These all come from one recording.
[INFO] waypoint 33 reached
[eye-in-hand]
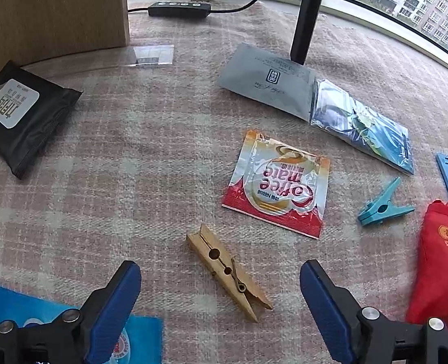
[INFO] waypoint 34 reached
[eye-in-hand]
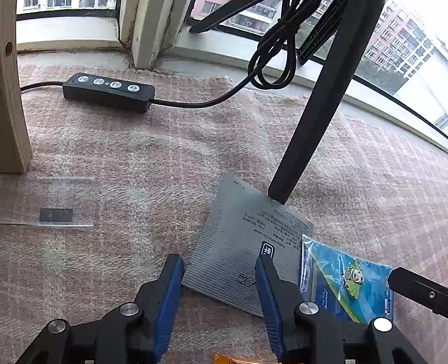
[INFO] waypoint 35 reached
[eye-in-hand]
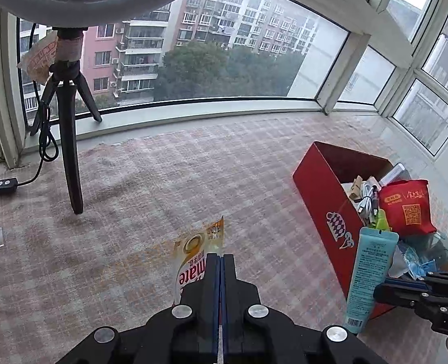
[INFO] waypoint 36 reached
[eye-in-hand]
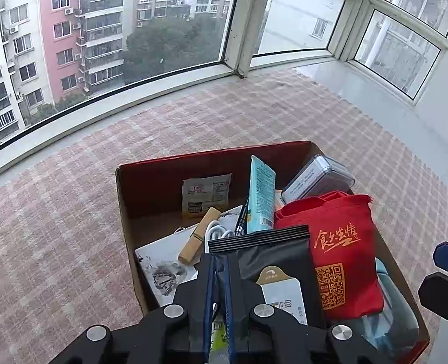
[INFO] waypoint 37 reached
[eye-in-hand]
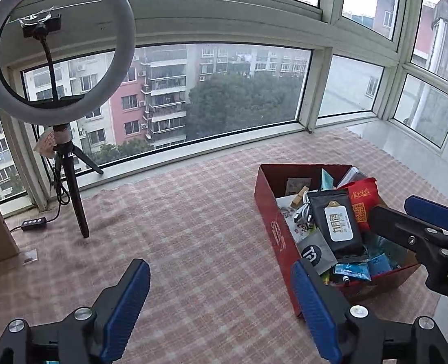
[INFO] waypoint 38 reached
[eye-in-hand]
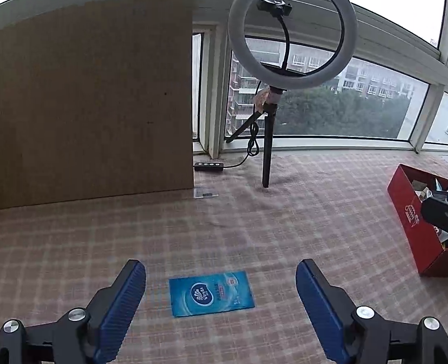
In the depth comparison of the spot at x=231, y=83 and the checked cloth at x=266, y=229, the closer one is the checked cloth at x=266, y=229.
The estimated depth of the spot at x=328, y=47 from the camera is 0.54 m.
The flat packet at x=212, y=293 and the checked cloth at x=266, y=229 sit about 0.17 m from each other.
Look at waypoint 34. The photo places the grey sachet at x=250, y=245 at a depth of 0.14 m.
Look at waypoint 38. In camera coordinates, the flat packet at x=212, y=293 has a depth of 0.35 m.
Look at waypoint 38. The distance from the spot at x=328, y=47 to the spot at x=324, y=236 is 0.47 m.
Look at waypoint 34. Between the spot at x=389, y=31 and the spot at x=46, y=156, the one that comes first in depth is the spot at x=46, y=156.
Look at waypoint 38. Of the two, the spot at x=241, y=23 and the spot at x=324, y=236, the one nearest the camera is the spot at x=241, y=23.
